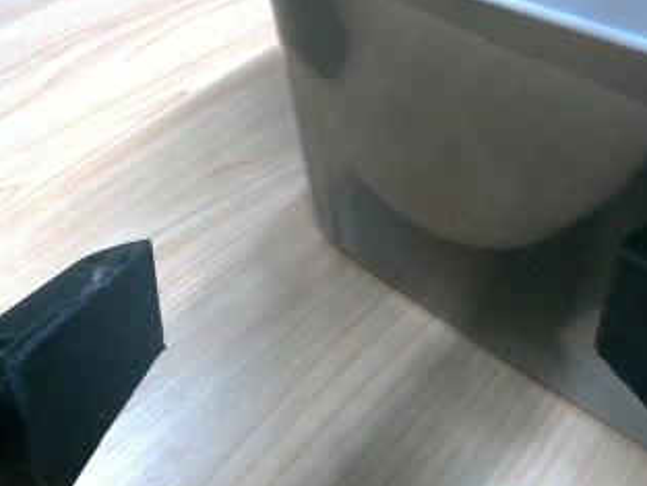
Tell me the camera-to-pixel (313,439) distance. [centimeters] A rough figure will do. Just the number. 15
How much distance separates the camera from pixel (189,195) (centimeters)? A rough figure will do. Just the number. 20
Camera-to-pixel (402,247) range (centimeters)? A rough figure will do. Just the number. 15
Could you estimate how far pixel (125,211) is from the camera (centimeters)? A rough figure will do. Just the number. 20
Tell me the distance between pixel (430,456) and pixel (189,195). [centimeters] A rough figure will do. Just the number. 14
